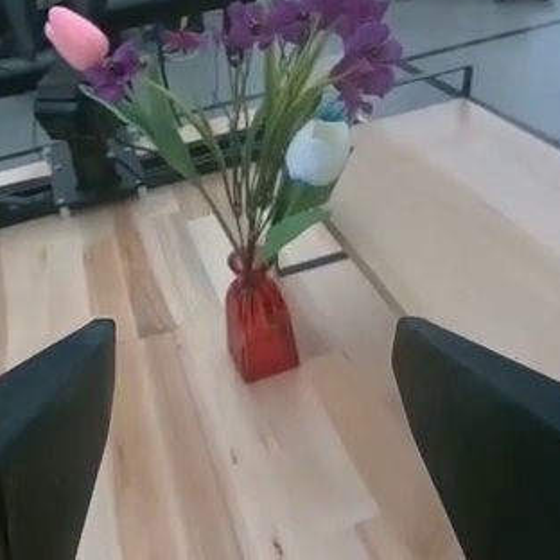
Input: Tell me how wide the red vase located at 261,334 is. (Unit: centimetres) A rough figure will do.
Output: 5 cm
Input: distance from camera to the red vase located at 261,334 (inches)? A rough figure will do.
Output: 19 in
